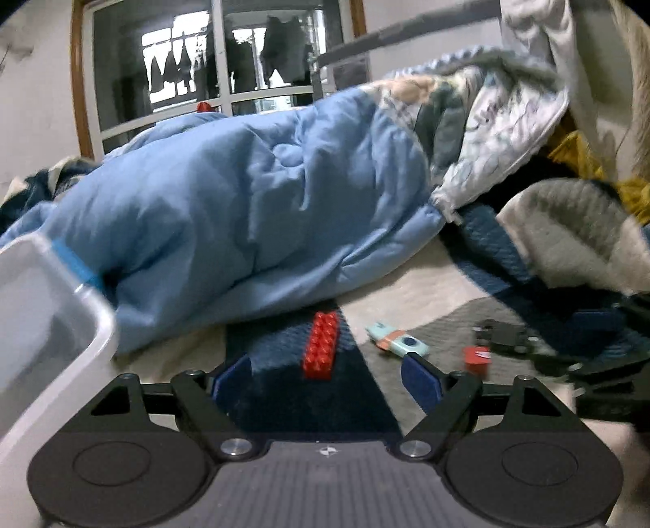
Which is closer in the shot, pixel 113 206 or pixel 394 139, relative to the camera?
pixel 113 206

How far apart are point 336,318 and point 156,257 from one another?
187mm

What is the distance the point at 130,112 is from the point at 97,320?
100.19 inches

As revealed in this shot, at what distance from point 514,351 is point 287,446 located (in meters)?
0.258

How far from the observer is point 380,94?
1.136 ft

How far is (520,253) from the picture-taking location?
0.315m

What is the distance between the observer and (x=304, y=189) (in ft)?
1.013

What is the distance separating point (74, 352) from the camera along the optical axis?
249mm

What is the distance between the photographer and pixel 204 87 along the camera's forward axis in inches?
76.41

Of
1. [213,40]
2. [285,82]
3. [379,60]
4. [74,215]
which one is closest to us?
[74,215]

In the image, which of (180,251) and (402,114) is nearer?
(180,251)

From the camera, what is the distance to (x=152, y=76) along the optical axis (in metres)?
1.688

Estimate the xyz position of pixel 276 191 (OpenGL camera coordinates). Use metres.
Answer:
(-0.049, 0.098, -0.294)

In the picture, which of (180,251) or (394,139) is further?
(394,139)

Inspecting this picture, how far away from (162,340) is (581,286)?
0.455 m

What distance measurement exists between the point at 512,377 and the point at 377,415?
0.415ft

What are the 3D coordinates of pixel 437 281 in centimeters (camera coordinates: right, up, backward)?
(13.8, 0.9, -35.5)

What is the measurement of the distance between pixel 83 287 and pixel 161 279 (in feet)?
0.298

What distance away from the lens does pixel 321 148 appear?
0.314 metres

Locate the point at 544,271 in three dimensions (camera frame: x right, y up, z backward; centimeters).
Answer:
(24.5, 2.0, -27.3)

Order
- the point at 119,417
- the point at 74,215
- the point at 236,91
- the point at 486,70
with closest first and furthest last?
the point at 119,417 → the point at 74,215 → the point at 486,70 → the point at 236,91

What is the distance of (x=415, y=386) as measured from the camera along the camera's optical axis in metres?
0.118

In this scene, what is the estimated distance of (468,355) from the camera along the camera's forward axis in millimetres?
238
